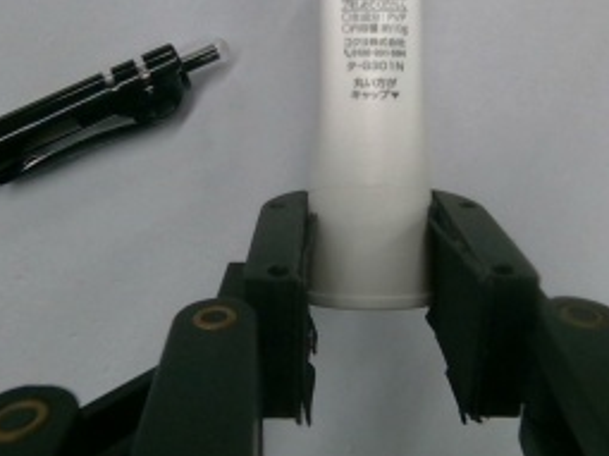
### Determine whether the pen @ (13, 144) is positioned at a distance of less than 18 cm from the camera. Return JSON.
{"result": true}

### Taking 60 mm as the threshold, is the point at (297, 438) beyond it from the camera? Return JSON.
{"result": true}

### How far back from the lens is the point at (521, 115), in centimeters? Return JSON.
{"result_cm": 13.6}

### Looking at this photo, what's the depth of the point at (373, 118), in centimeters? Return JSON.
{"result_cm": 8.1}

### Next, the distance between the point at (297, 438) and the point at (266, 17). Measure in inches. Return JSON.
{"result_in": 4.1}

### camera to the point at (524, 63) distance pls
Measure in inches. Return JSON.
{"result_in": 5.4}

